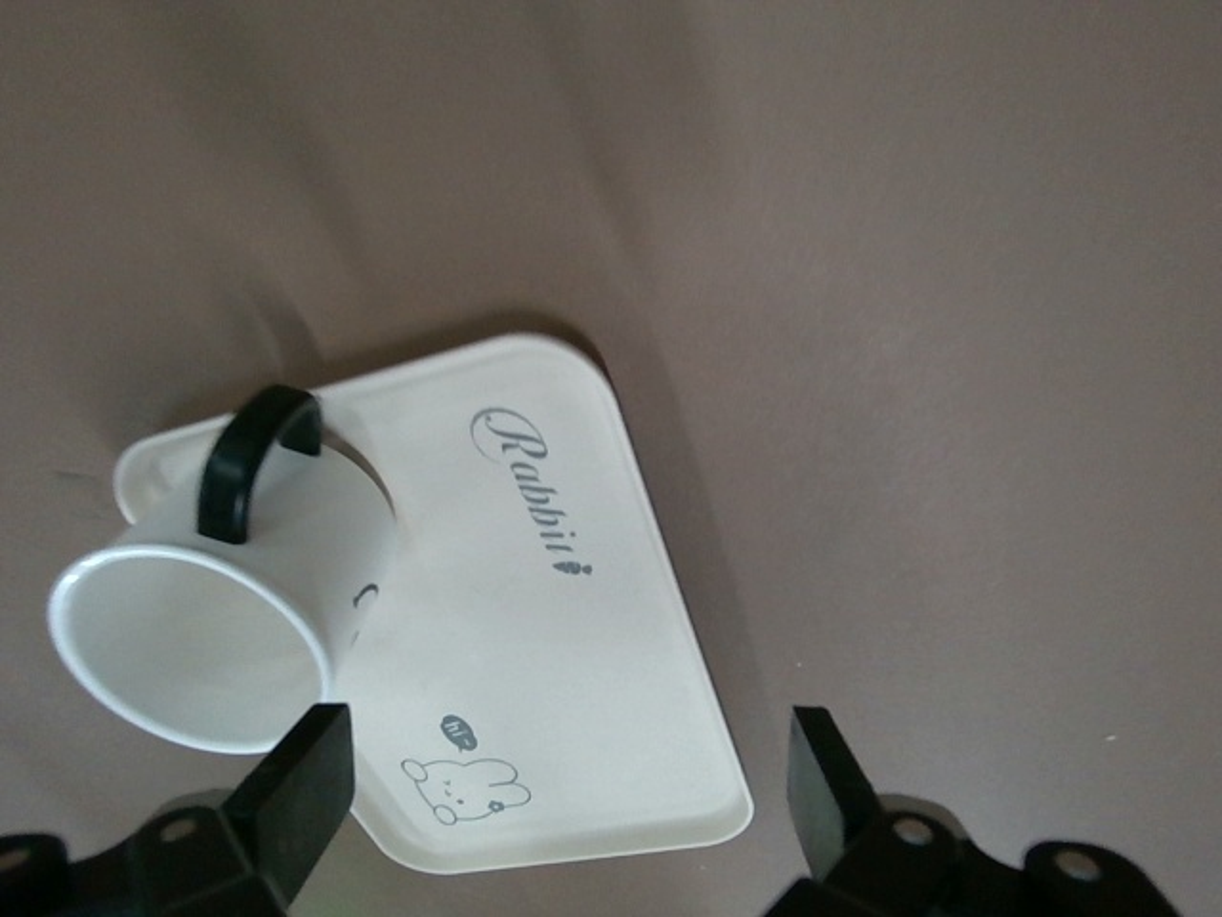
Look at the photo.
- The cup stays put; if you carried the tray located at (524, 679) there, would you move it right or left across the image?
= left
- Is the cup narrow enough for the fingers, given they open to 50 millimetres?
= no
